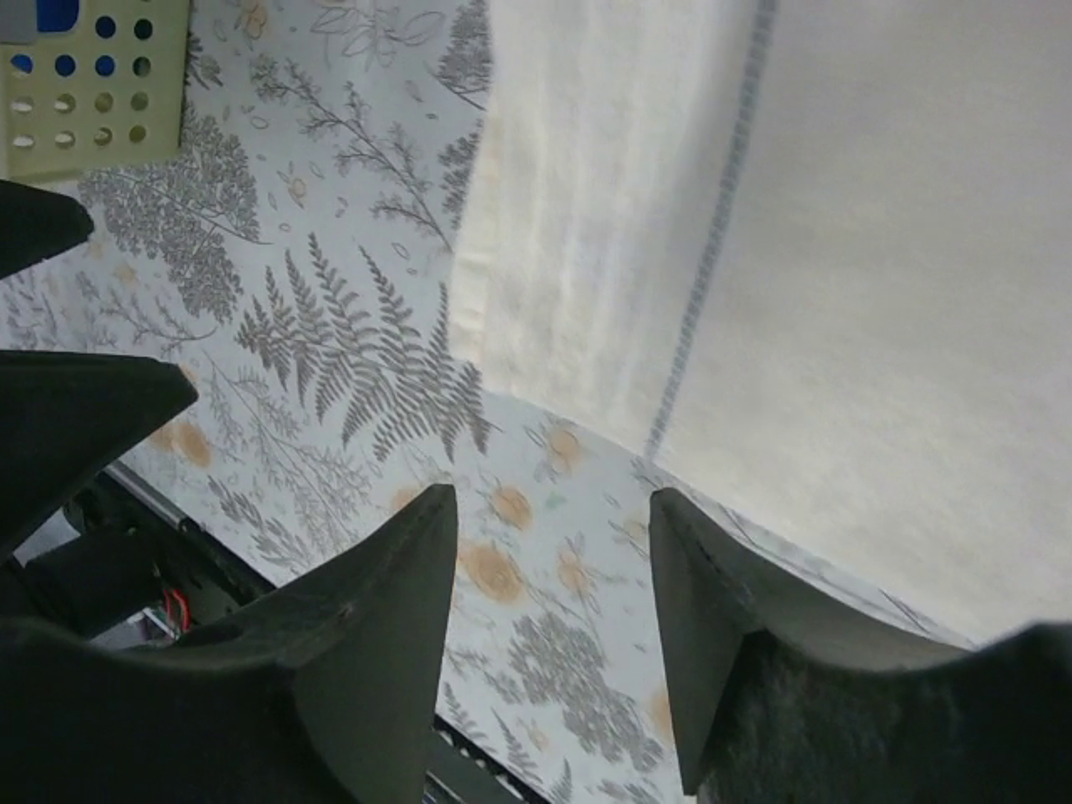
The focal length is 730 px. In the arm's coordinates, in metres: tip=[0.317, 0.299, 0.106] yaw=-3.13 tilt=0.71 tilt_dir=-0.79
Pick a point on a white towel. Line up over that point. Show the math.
White towel: pixel (858, 255)
Going straight down, the gripper lands at: (721, 357)
Offset right in the picture ≈ 0.036 m
Offset up in the picture ≈ 0.036 m
Picture right, in the arm's axes = (cos(yaw), sin(yaw)) = (cos(-3.13), sin(-3.13)) = (-1.000, -0.012)
Picture up, in the arm's axes = (-sin(yaw), cos(yaw)) = (0.012, -1.000)
Move = offset right × picture right + offset up × picture up = 0.036 × (-1.000, -0.012) + 0.036 × (0.012, -1.000) = (-0.036, -0.036) m
New position = tip + move = (0.317, 0.299) + (-0.036, -0.036) = (0.281, 0.263) m
Distance to move = √((-0.036)² + (-0.036)²) = 0.051 m
Lined up already (within 0.02 m)? 0.051 ≥ 0.02, so no
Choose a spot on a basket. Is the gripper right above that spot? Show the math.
Basket: pixel (44, 109)
Going straight down, the gripper lands at: (721, 357)
Offset right in the picture ≈ -0.249 m
Offset up in the picture ≈ 0.075 m
Picture right, in the arm's axes = (cos(yaw), sin(yaw)) = (cos(-3.13), sin(-3.13)) = (-1.000, -0.012)
Picture up, in the arm's axes = (-sin(yaw), cos(yaw)) = (0.012, -1.000)
Move = offset right × picture right + offset up × picture up = -0.249 × (-1.000, -0.012) + 0.075 × (0.012, -1.000) = (0.250, -0.072) m
New position = tip + move = (0.317, 0.299) + (0.250, -0.072) = (0.567, 0.227) m
Distance to move = √(0.250² + (-0.072)²) = 0.260 m
Lined up (within 0.02 m)? 0.260 ≥ 0.02, so no
